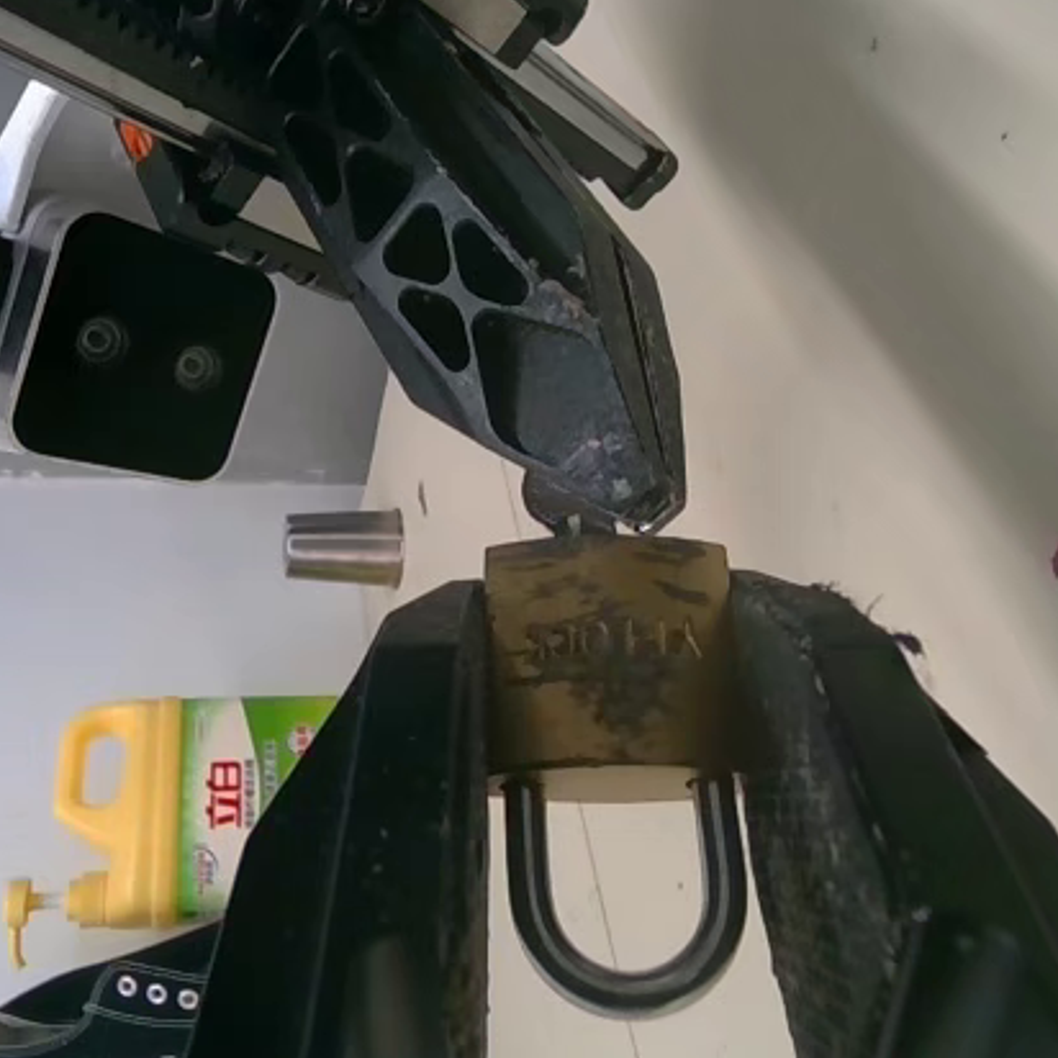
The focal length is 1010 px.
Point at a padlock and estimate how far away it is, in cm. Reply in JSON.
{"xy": [615, 679], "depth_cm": 8.9}
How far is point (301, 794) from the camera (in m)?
0.068
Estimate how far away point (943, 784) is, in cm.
6.5
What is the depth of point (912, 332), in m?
0.183
